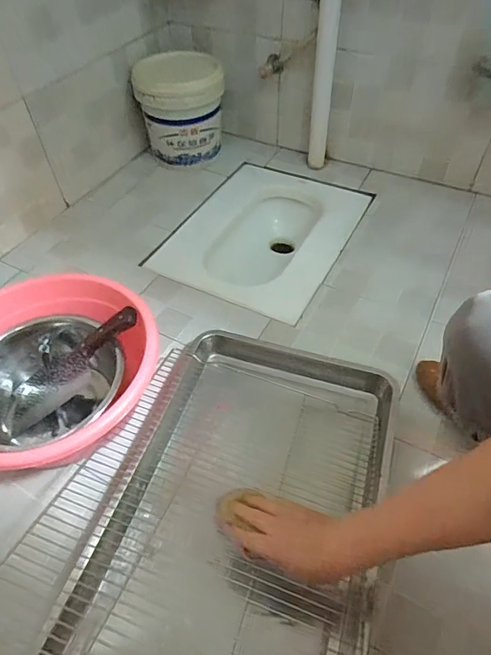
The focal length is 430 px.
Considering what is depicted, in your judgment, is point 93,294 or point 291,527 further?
point 93,294

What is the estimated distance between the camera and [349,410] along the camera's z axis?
30.42 inches

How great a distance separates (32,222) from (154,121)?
0.448 m

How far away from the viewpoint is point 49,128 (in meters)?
1.183

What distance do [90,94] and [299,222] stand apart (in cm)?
71.6

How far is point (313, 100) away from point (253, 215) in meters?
0.401

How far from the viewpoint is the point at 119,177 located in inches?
50.36

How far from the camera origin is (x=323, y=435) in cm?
76.9

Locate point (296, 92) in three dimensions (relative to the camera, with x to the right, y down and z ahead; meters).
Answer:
(0.158, -0.734, 1.345)

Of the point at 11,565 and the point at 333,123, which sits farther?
the point at 333,123

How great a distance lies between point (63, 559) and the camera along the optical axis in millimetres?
604

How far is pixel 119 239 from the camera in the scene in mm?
1085

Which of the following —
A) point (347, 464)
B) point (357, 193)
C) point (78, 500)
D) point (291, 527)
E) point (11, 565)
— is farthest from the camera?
point (357, 193)

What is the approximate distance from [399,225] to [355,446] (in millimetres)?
649

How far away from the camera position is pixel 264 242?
1273 mm

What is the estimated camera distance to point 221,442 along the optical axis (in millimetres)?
766

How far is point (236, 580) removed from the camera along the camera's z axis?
61.8 cm

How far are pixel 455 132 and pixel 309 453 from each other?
100.7 cm

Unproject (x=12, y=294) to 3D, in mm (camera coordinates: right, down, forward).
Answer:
(-417, -59, 772)

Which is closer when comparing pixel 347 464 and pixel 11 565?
pixel 11 565

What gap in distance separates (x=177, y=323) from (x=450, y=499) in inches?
26.30

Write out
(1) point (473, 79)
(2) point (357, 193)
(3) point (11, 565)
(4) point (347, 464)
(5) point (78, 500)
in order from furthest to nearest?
(2) point (357, 193), (1) point (473, 79), (4) point (347, 464), (5) point (78, 500), (3) point (11, 565)

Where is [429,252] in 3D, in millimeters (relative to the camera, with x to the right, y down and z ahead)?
(469, -192, 1098)
